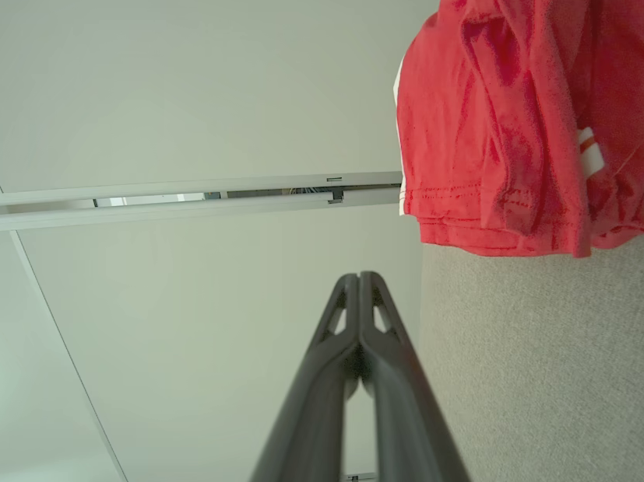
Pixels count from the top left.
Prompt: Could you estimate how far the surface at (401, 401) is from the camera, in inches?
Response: 2.5 inches

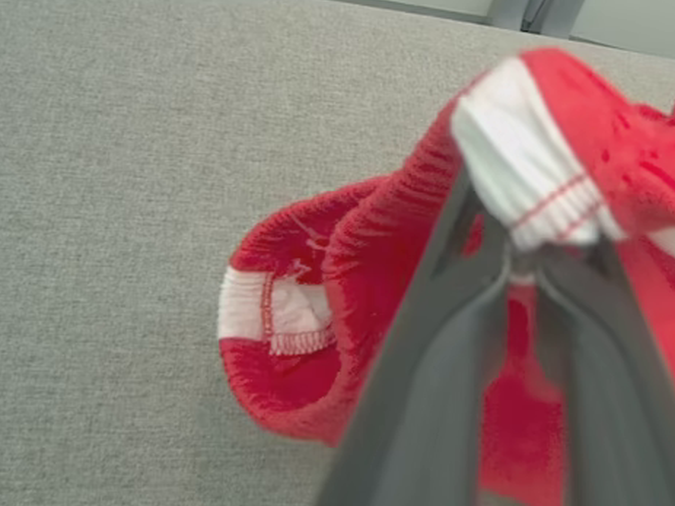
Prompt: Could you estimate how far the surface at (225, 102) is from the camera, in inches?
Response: 14.9 inches

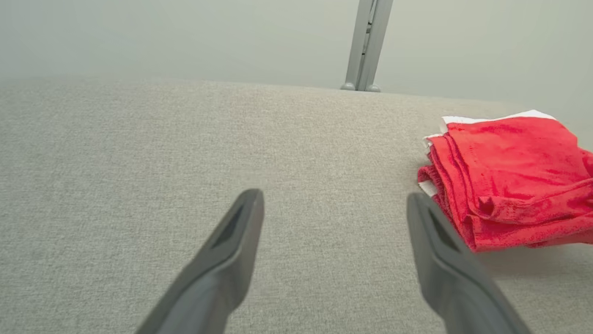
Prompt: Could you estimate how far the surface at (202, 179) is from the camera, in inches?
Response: 12.8 inches

